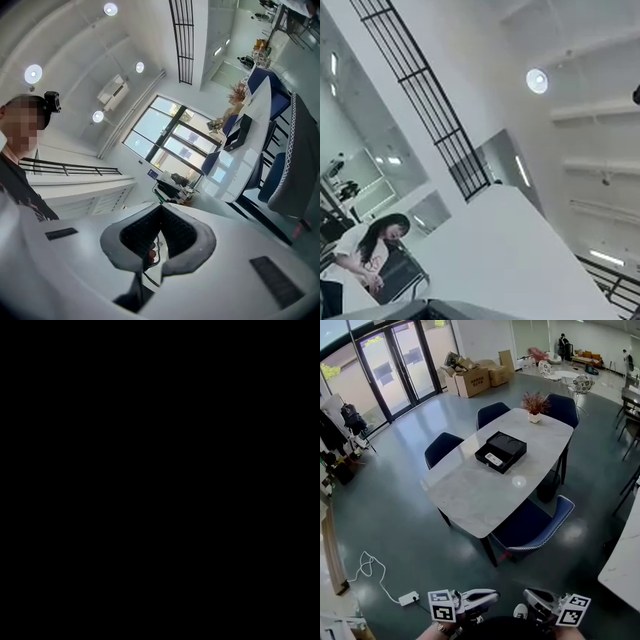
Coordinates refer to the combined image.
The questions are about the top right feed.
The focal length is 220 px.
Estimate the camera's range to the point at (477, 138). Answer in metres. 5.08 m.
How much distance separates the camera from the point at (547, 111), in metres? 6.02 m.
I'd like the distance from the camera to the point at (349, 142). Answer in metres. 4.87 m.
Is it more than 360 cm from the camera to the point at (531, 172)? Yes.
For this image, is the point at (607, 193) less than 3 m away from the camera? No.
